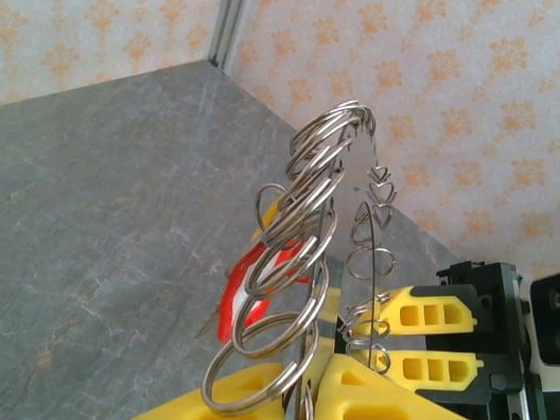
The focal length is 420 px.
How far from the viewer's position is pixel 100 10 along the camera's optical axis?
0.636 meters

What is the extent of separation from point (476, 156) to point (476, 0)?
0.780 ft

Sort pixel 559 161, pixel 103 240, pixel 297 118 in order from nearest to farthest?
pixel 103 240 → pixel 559 161 → pixel 297 118

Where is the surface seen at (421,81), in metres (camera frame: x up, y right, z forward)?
(0.217, 0.239, 0.703)

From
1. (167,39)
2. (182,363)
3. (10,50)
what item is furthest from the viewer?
(167,39)

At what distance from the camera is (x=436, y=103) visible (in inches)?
27.67

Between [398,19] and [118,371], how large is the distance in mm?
650

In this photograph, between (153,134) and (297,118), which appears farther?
(297,118)

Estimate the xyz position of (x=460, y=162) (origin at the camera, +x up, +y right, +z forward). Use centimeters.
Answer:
(8.2, 31.5, 71.9)

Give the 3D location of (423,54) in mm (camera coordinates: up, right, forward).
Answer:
(254, 236, 684)

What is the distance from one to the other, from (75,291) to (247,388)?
1.374 feet

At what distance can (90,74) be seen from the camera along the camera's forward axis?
0.690 meters

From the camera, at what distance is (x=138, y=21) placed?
2.313 ft

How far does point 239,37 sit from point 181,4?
153mm

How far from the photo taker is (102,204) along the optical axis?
0.526 metres

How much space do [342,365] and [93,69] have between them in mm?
733

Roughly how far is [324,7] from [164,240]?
20.00 inches

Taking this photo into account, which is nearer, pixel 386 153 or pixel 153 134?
pixel 153 134

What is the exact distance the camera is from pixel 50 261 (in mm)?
450

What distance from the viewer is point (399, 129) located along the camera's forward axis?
2.493 ft

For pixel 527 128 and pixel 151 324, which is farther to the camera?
pixel 527 128

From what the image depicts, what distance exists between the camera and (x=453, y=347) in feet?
0.827

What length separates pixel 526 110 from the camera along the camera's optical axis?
62.9 cm
